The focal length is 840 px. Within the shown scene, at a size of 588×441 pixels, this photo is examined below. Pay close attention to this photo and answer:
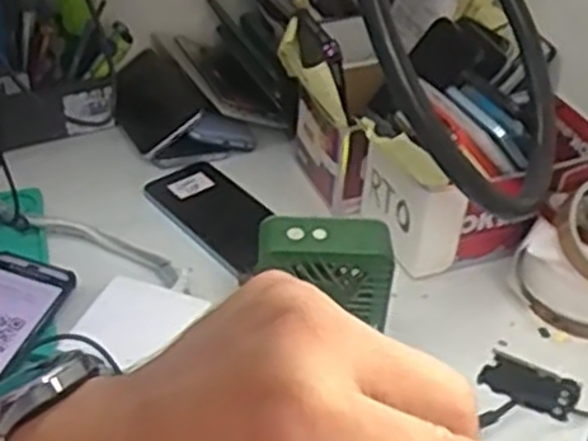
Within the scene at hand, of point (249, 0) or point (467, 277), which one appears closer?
point (467, 277)

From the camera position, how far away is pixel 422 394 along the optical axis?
0.249 meters

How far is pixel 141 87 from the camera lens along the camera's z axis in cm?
92.5

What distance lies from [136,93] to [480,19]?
37.1 cm

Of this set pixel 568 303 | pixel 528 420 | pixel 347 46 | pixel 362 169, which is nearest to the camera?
pixel 528 420

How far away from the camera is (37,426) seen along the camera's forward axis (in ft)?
0.898

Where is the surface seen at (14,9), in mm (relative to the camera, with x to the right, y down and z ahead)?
(-263, -199, 771)

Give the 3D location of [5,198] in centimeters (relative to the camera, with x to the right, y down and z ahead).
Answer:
(-26.4, -2.0, 75.2)

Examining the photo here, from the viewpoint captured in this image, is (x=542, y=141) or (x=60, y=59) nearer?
(x=542, y=141)

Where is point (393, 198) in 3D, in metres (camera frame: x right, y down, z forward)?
(0.080, -0.018, 0.701)

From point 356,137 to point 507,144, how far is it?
126mm

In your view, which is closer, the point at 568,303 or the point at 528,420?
the point at 528,420

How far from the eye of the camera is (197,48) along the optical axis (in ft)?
3.016

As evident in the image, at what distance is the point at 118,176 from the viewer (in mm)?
806

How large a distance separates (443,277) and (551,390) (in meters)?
0.134

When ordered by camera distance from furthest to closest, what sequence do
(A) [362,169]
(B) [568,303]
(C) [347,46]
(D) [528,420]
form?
(C) [347,46], (A) [362,169], (B) [568,303], (D) [528,420]

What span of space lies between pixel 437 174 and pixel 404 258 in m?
0.089

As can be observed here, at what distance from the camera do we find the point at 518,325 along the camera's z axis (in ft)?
2.220

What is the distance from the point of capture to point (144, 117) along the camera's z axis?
94.0cm

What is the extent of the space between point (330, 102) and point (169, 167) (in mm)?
191

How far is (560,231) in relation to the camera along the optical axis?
25.73 inches

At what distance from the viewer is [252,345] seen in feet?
0.795

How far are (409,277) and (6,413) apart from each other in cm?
47.5
